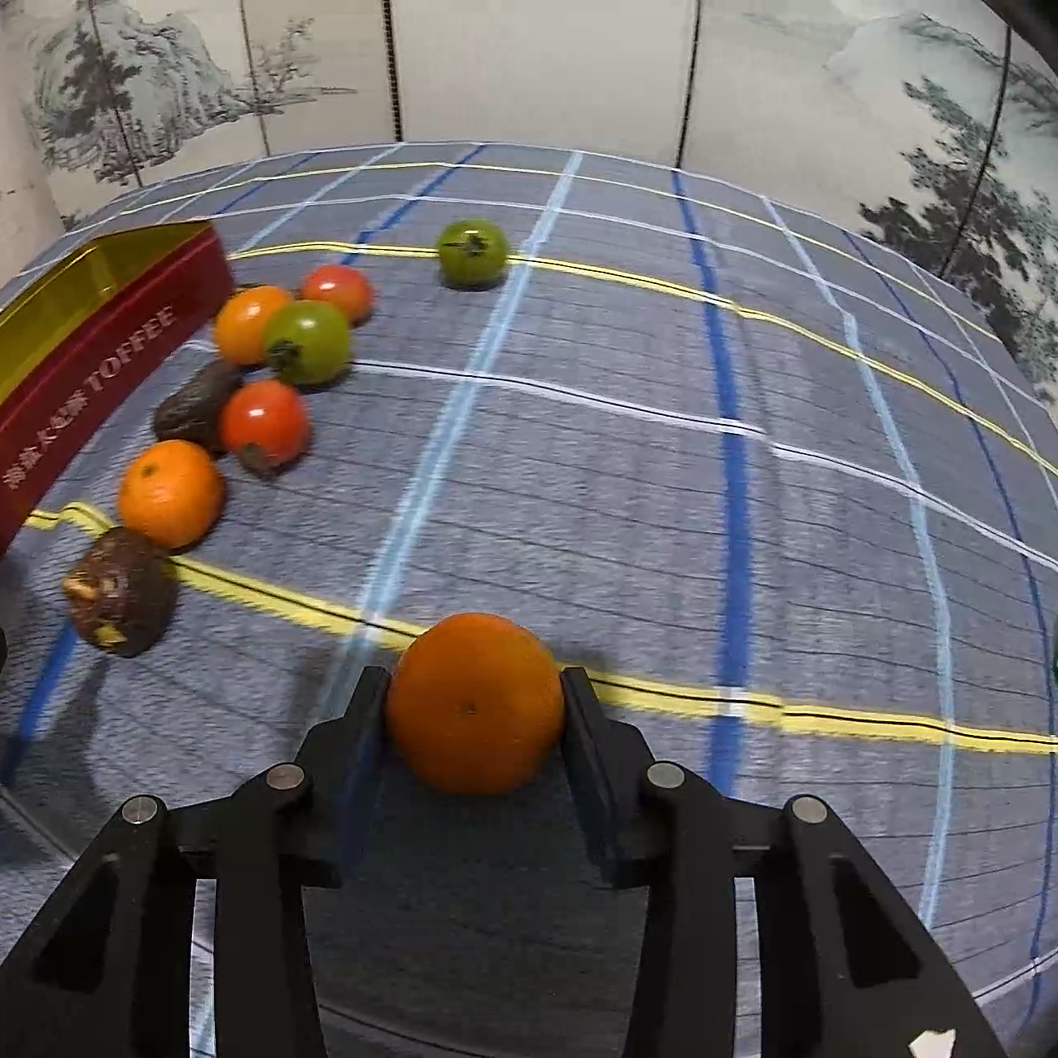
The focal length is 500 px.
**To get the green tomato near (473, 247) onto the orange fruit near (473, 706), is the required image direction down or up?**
Down

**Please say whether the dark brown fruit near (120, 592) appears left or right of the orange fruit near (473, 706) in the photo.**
Left

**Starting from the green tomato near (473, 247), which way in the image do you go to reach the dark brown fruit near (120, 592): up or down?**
Down

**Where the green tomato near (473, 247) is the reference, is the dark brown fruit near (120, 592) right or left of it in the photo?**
Left

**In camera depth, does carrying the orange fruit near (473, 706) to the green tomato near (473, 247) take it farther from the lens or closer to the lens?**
Farther

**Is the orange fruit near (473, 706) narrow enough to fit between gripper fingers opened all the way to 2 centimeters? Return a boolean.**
False

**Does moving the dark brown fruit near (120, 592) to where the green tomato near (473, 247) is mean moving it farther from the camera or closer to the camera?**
Farther

